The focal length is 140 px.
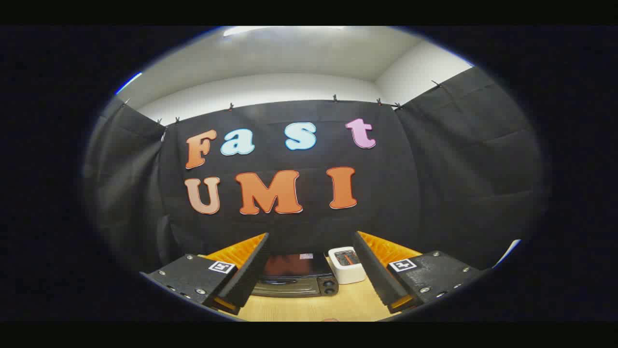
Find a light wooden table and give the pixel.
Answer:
(314, 307)

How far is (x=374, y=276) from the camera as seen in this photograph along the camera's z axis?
7.7 cm

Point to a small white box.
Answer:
(344, 269)

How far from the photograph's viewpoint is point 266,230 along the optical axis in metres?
0.81

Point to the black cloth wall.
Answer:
[434, 193]

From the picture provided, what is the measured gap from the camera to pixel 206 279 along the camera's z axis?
0.180 feet

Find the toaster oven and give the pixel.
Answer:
(296, 279)
